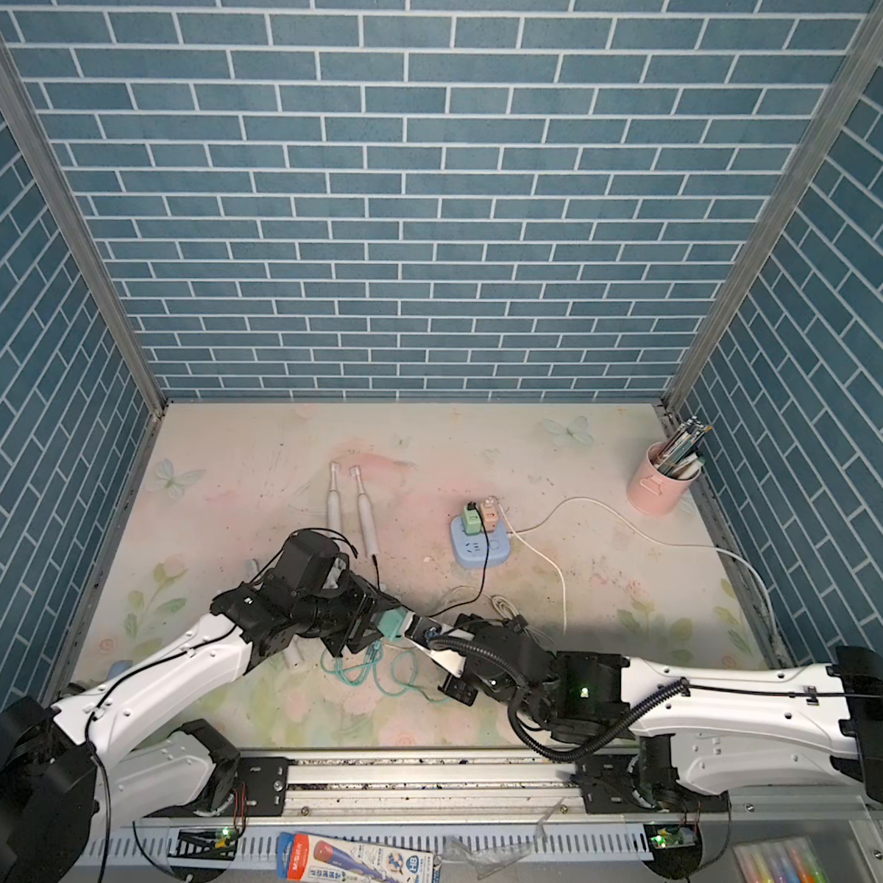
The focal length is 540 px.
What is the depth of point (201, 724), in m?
0.690
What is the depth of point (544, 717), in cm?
59.8
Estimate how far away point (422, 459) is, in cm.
113.5
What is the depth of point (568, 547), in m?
1.005
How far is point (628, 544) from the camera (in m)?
1.009
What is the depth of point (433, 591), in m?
0.950
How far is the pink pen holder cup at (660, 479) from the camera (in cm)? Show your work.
Edges: (641, 509), (679, 449)
Actual size ≈ 13.2 cm
Size in the image = sqrt((679 - 641)^2 + (509 - 449)^2) = 71 px
Distance = focal length * actual size / size in the image = 540 * 13.2 / 71 = 100.4 cm
